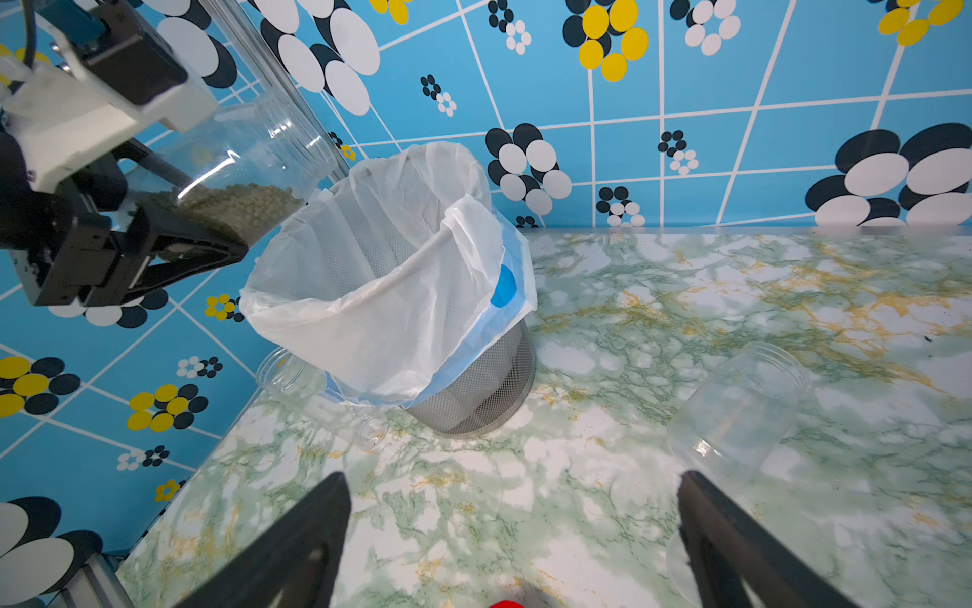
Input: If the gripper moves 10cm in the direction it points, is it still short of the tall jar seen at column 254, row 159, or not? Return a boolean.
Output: true
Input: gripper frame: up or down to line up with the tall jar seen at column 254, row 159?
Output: up
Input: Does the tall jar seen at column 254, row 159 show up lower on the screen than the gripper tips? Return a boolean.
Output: false
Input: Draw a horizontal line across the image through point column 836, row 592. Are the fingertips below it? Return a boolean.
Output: false
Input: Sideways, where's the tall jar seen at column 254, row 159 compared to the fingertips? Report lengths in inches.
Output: 6.9 left
